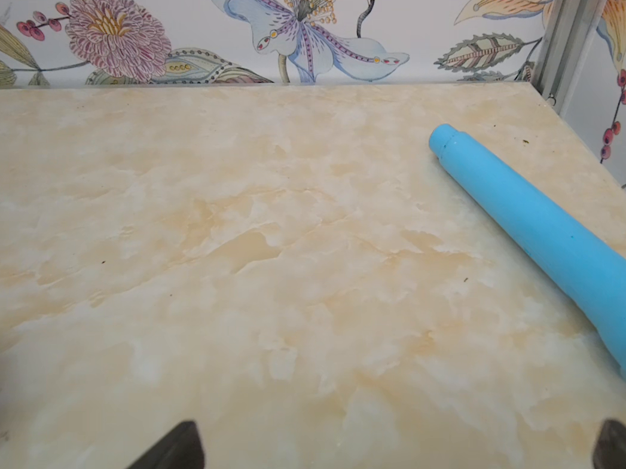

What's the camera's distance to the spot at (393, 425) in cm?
18.6
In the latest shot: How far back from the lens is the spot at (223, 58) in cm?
45.6
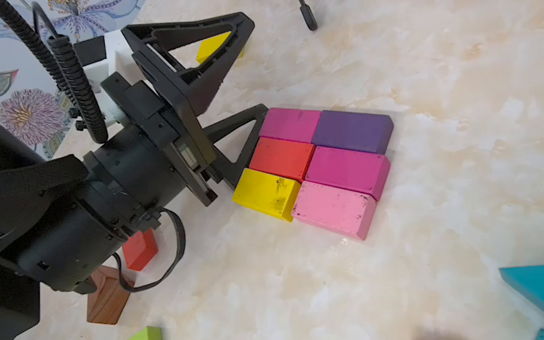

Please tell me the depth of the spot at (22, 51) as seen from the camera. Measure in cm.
63.8
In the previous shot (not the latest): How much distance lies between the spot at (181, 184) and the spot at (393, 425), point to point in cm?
22.4
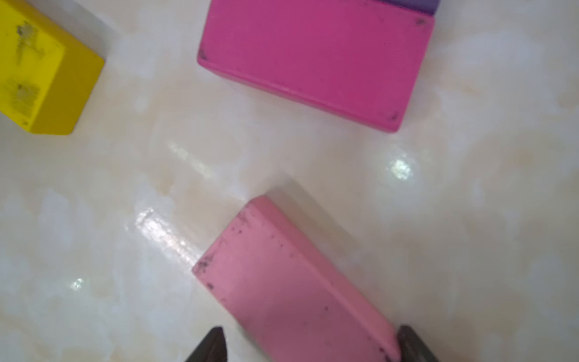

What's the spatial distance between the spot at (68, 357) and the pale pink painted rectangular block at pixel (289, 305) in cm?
10.2
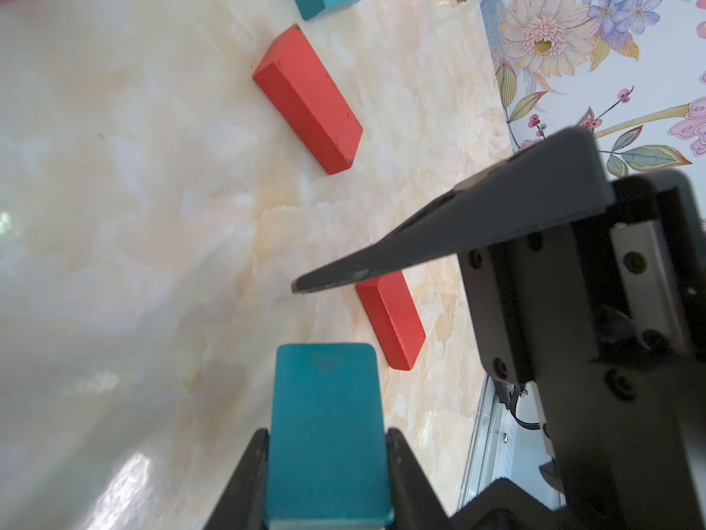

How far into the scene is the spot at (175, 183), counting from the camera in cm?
11.5
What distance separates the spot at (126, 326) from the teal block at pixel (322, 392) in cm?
6.2
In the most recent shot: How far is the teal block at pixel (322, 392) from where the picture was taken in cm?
9.2
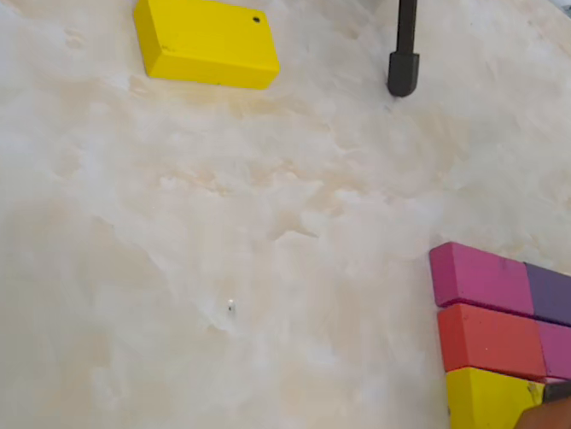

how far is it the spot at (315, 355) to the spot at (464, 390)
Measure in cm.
7.8
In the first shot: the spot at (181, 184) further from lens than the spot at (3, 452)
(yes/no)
Yes
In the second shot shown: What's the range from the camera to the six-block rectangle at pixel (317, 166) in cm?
27.6
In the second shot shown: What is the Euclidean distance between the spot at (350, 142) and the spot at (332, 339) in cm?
13.5
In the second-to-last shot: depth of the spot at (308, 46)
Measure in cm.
15.7
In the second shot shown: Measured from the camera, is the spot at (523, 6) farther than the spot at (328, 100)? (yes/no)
No
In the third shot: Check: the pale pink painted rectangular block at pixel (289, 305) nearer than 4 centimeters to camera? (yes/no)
No
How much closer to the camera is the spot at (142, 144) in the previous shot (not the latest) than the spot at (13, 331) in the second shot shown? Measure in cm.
11.6
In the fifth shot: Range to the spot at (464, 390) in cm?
26.5
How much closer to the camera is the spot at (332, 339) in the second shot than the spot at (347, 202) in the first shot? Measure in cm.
7.2
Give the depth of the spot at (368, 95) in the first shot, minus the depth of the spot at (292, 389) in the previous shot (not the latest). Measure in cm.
32.2
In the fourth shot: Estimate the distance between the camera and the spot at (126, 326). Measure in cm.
10.0
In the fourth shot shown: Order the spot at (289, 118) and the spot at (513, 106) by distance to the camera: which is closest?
spot at (289, 118)
